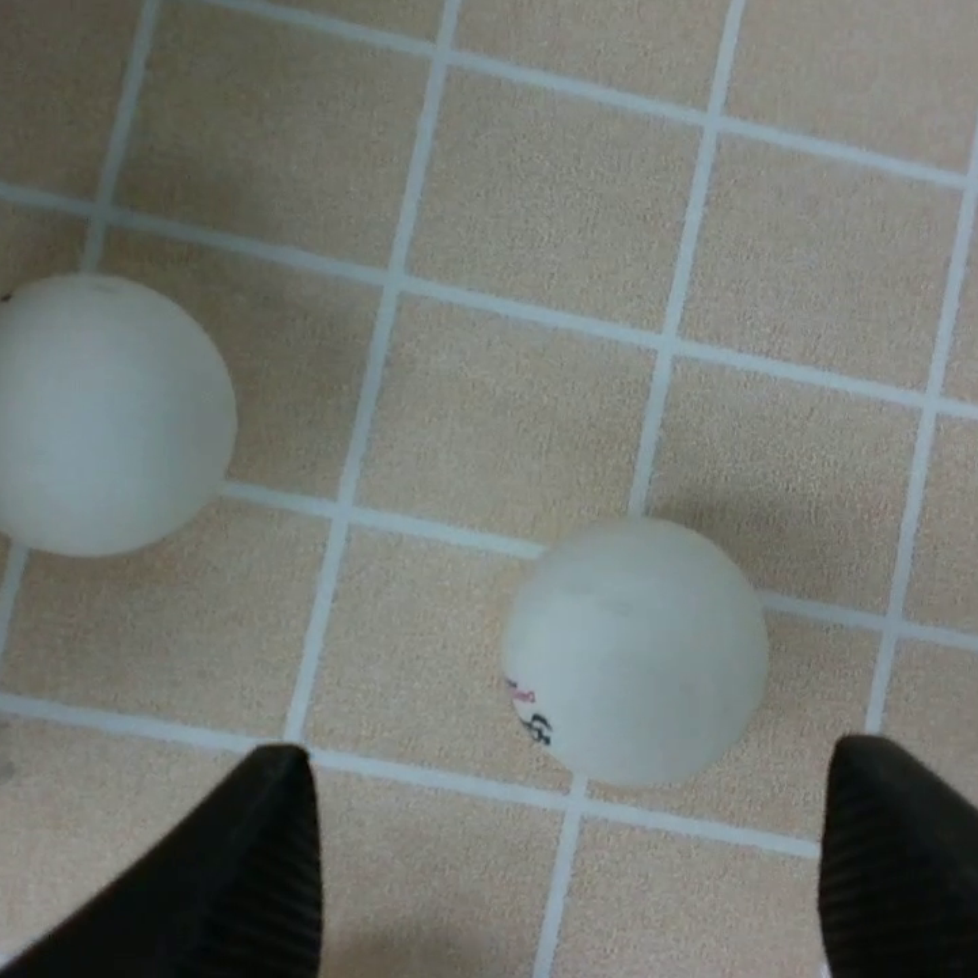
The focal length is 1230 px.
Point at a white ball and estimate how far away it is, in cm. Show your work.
Location: (86, 405)
Edge pixels: (88, 275), (88, 554)
Apparent span = 554 - 275 = 279 px
Actual span ~ 3.8 cm
Depth = focal length * actual span / apparent span = 1230 * 3.8 / 279 = 16.8 cm
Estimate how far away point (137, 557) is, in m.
0.196
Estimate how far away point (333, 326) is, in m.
0.202
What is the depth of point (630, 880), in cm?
20.2
